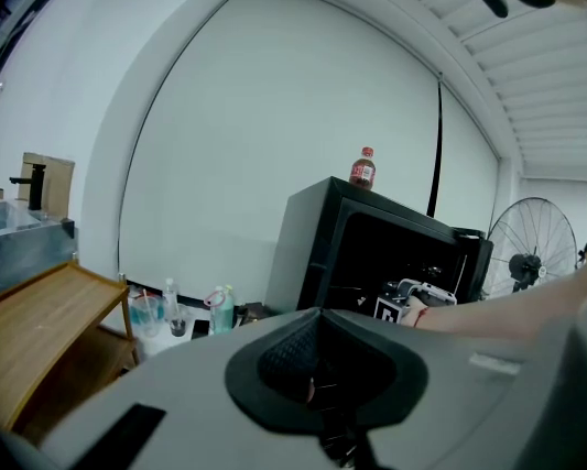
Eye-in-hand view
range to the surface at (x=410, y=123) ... 791 millimeters.
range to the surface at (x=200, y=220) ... 652 millimeters.
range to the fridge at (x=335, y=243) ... 200 millimeters.
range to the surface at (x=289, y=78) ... 622 millimeters.
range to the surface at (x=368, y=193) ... 199 millimeters.
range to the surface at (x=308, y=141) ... 689 millimeters.
